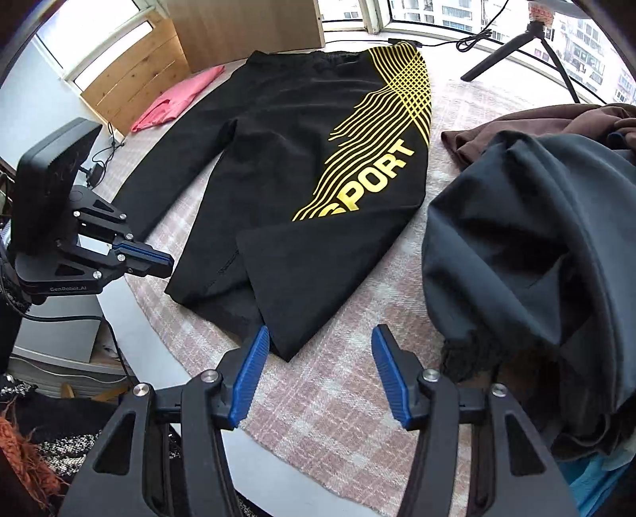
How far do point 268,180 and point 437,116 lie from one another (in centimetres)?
18.9

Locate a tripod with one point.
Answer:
[535, 28]

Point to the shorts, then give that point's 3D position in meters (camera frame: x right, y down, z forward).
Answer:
[288, 355], at (-0.021, 0.060, 0.156)

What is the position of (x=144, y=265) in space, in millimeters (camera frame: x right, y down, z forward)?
(-138, 0, 157)

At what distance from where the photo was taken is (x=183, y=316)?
193 mm

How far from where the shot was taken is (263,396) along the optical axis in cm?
15.1

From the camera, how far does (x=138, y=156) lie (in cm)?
37.5

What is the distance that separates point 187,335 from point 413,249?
19.5 cm

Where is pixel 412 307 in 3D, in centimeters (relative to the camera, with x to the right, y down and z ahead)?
(6.0, 2.6, 14.7)

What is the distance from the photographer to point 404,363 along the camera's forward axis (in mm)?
81

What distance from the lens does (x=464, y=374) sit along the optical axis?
0.11 metres

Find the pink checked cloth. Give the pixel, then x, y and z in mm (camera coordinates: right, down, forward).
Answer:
(338, 417), at (12, 97, 135)

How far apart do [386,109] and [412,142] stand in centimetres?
6.3

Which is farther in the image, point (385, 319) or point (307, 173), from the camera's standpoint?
point (307, 173)

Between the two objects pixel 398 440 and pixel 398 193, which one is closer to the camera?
pixel 398 440

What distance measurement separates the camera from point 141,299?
218mm

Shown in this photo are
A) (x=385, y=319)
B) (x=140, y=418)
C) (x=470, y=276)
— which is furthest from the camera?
(x=385, y=319)

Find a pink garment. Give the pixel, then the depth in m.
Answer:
(175, 103), 0.409 m

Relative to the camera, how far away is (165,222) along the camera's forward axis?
250 millimetres

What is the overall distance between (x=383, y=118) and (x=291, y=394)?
0.859ft

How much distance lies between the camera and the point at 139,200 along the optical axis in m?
0.29
